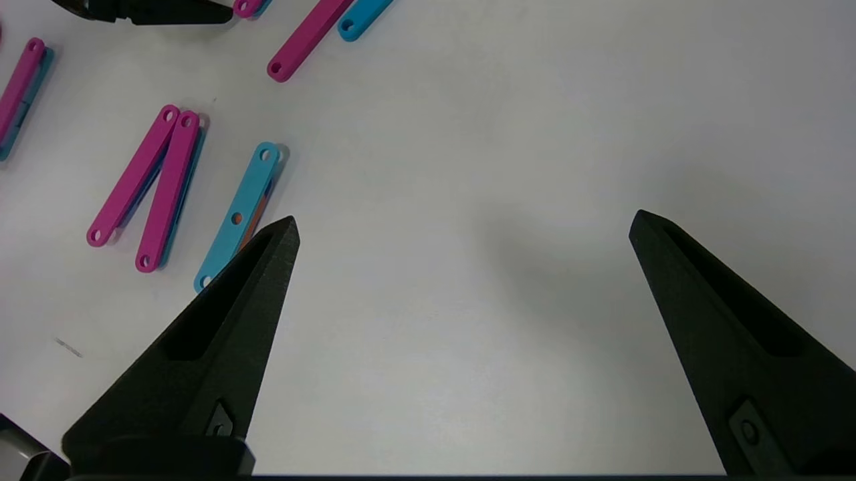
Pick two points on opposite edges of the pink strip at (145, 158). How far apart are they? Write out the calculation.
Actual size ≈ 12.8 cm
Opposite edges: (92, 246), (176, 108)
Size in the image = √((176 - 92)² + (246 - 108)²) = 162 px
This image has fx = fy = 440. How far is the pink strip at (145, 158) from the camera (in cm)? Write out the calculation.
Distance from the camera = focal length × actual size / size in the image = 440 × 12.8 / 162 = 34.8 cm
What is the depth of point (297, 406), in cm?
28.4
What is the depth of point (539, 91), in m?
0.278
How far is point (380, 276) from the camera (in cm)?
28.4
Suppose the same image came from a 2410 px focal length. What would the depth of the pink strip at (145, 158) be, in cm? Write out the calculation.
Distance from the camera = focal length × actual size / size in the image = 2410 × 12.8 / 162 = 190.4 cm
